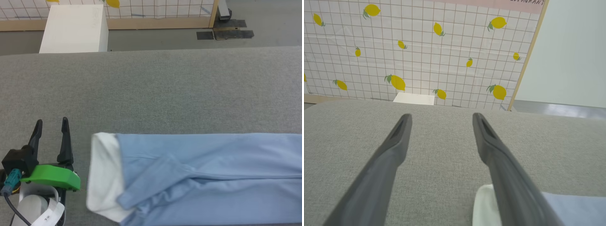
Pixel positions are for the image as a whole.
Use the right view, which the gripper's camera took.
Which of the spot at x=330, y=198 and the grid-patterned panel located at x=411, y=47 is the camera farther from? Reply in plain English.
I'd go with the grid-patterned panel located at x=411, y=47.
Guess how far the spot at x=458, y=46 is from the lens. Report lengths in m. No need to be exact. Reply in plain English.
That's 0.77m.
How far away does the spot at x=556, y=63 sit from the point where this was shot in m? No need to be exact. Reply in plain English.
Looks like 1.03m.
